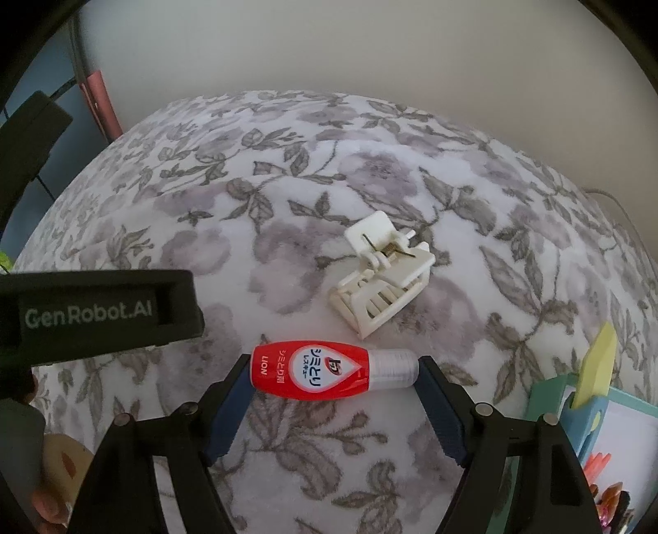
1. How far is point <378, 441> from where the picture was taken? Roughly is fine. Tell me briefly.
Roughly 4 in from the viewpoint.
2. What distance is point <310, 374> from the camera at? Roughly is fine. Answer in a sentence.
It's roughly 4 in from the lens.
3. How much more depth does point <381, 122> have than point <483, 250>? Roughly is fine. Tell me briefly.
Close to 4 in.
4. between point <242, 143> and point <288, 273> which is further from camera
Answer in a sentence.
It would be point <242, 143>.
